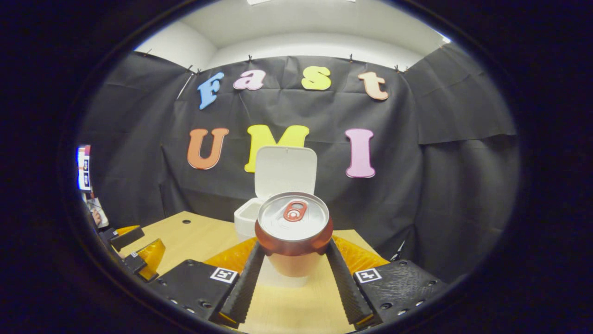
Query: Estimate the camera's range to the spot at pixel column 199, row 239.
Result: 506 mm.
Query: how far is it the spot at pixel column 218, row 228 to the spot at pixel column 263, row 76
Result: 1112 mm.
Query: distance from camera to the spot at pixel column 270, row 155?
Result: 451 mm.
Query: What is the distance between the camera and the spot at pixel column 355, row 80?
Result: 750 mm.
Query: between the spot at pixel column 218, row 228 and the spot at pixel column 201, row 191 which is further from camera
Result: The spot at pixel column 201, row 191.
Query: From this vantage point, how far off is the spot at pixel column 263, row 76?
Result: 794 mm.
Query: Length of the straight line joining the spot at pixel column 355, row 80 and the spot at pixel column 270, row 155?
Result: 841 mm.
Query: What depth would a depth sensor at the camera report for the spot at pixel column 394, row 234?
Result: 714 mm.
